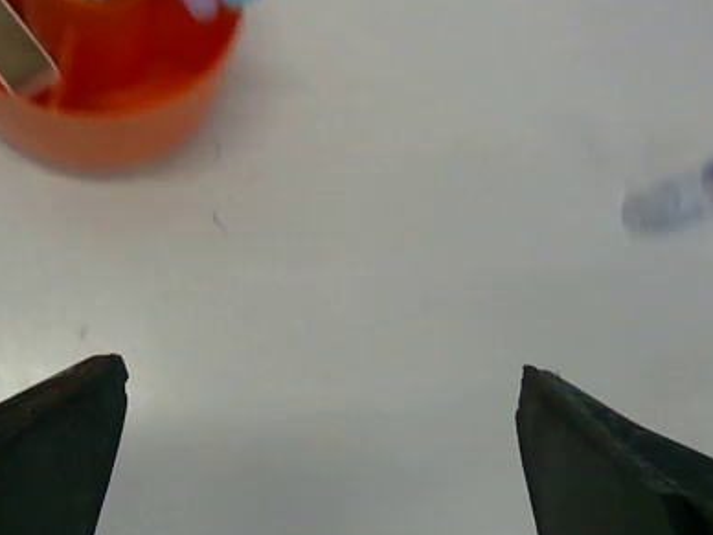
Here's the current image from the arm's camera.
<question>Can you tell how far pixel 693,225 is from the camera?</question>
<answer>0.556 m.</answer>
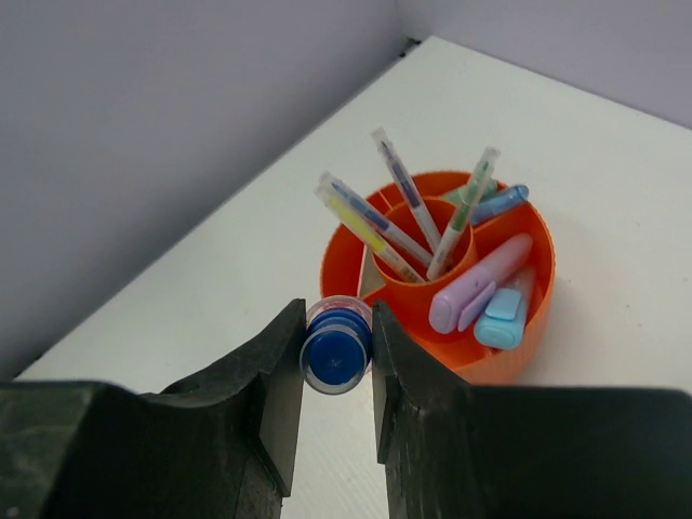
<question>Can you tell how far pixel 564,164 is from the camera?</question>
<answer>0.386 m.</answer>
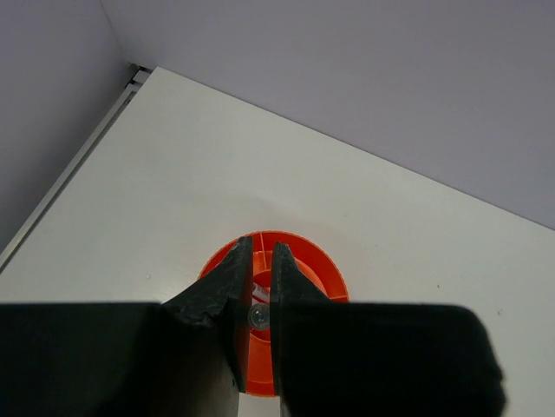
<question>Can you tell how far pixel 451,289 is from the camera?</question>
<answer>0.433 m.</answer>
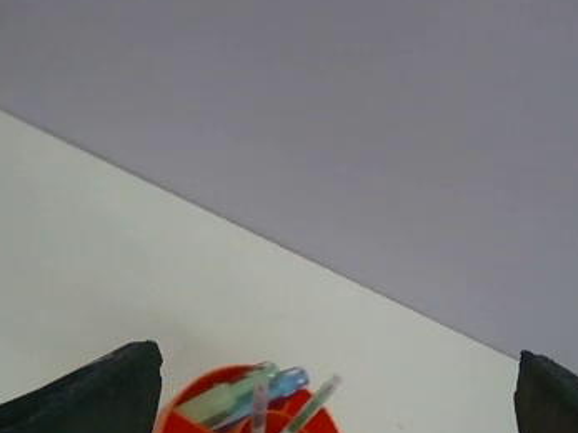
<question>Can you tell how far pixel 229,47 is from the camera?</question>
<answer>0.527 m.</answer>
